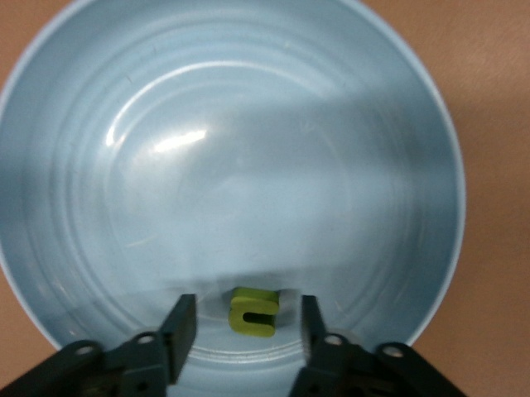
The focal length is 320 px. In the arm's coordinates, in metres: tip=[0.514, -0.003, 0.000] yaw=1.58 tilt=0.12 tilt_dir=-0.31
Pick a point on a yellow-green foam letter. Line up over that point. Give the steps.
Yellow-green foam letter: at (253, 312)
Going straight down, the gripper lands at: (247, 323)
Offset right in the image ≈ 0.004 m
Offset up in the image ≈ 0.009 m
Image right, in the arm's axes = (cos(yaw), sin(yaw)) = (cos(1.58), sin(1.58)) = (-0.009, 1.000)
Image up, in the arm's axes = (-sin(yaw), cos(yaw)) = (-1.000, -0.009)
Move = offset right × image right + offset up × image up = 0.004 × (-0.009, 1.000) + 0.009 × (-1.000, -0.009) = (-0.009, 0.004) m
Goal = tip + move = (0.514, -0.003) + (-0.009, 0.004) = (0.505, 0.001) m
Distance to move = √((-0.009)² + 0.004²) = 0.010 m
Already lined up (within 0.02 m)? 0.010 < 0.02, so yes
